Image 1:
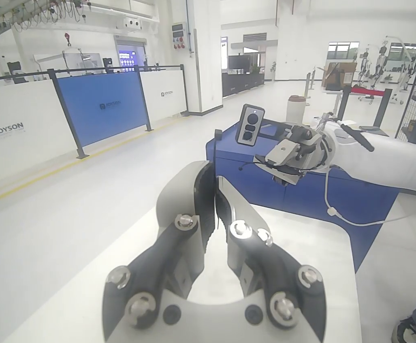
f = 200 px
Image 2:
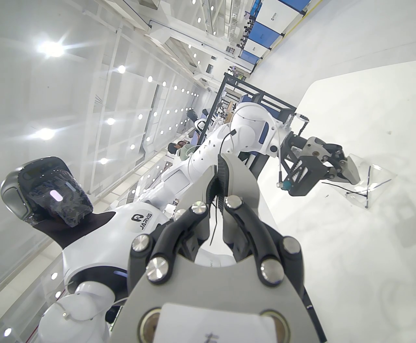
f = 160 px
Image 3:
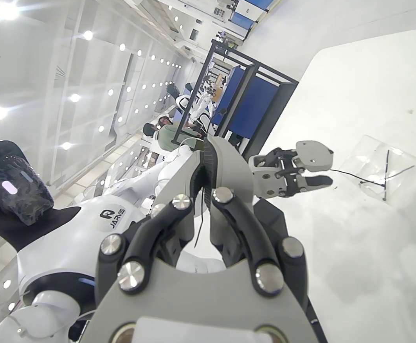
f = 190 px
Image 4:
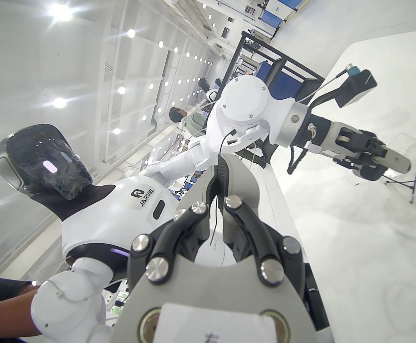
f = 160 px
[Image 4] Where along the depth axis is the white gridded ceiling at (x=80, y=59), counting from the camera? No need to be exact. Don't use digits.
two hundred ninety-five centimetres
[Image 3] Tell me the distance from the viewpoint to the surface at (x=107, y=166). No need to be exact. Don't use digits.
five hundred eighty-one centimetres
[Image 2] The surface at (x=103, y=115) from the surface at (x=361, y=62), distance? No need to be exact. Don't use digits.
five hundred five centimetres
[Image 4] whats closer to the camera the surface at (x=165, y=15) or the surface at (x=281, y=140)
the surface at (x=281, y=140)
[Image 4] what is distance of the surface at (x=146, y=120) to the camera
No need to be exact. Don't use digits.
six hundred two centimetres
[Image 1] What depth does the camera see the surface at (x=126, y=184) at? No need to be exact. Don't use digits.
two hundred fourteen centimetres
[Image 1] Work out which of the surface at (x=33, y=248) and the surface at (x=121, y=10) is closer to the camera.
the surface at (x=33, y=248)
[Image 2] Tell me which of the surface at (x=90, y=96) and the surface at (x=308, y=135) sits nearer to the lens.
the surface at (x=308, y=135)
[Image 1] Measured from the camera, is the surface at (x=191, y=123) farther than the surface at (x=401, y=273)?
yes
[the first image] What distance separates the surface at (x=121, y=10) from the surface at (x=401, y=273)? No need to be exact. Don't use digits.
six hundred sixty-one centimetres
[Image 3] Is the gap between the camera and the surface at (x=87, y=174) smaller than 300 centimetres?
no
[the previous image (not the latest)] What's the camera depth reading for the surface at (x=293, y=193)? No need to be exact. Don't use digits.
thirty-two centimetres
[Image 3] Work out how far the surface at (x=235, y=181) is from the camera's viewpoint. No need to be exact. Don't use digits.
ten centimetres
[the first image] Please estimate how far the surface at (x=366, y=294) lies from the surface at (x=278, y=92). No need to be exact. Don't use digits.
five hundred sixty-three centimetres
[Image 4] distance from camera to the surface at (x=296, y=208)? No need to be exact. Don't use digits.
forty-nine centimetres
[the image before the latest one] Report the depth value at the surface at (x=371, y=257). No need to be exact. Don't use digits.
thirty-four centimetres
